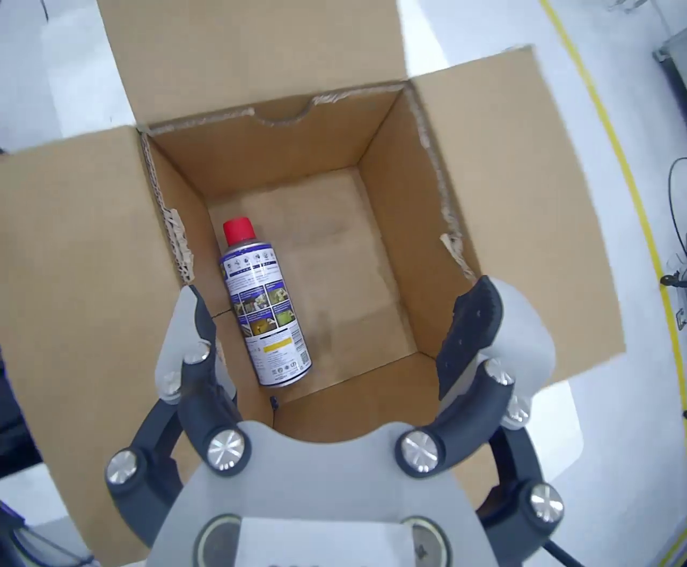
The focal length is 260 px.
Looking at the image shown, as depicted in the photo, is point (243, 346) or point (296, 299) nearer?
point (243, 346)

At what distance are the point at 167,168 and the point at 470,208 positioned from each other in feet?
0.889

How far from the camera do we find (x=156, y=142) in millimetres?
195

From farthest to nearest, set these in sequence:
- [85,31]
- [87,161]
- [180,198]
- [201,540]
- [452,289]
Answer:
1. [85,31]
2. [452,289]
3. [180,198]
4. [87,161]
5. [201,540]

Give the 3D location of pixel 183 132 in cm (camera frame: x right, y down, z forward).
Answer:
(-12.2, -10.9, 19.3)

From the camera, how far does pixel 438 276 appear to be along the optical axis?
0.280 meters

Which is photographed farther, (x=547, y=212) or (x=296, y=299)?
(x=296, y=299)

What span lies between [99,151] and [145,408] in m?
0.183

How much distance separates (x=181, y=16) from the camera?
16.8 centimetres

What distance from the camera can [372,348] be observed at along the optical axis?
366 millimetres

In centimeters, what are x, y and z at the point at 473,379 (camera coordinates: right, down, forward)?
(4.0, 3.2, 7.4)

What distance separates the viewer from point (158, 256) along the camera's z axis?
0.575 feet

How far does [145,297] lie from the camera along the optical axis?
0.561ft

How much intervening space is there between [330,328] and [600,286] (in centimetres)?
30.1

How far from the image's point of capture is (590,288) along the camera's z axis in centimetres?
23.2

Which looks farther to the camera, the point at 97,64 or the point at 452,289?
the point at 97,64

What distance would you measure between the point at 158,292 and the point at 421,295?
0.279 meters

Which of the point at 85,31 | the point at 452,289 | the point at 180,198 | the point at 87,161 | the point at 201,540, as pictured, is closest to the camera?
the point at 201,540

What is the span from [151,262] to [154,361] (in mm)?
68

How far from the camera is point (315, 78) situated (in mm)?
208

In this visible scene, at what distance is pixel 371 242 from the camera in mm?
373

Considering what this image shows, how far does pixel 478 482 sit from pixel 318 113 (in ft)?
1.179

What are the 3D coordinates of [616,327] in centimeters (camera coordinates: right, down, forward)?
(27.5, 5.6, 23.3)
